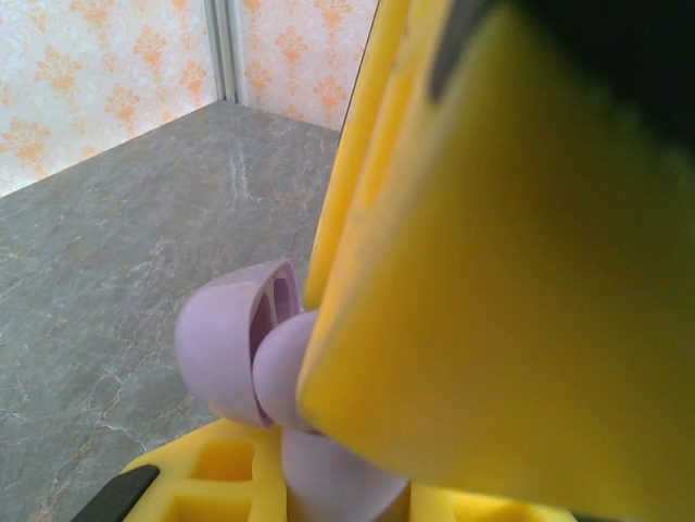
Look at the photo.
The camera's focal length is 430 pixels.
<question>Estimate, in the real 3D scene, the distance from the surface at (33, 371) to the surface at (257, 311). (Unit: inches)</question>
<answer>13.3 in</answer>
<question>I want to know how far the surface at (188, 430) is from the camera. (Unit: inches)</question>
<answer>11.2 in</answer>
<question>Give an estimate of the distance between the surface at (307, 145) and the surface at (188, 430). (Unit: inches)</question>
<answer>17.1 in</answer>
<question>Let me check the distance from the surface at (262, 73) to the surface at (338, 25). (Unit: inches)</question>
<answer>6.7 in</answer>
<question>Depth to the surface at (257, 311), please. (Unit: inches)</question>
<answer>2.4 in</answer>
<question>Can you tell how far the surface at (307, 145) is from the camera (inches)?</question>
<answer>24.1 in</answer>
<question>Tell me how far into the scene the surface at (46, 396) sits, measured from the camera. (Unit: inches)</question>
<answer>11.7 in</answer>
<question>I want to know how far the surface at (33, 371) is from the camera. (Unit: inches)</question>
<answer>12.3 in</answer>
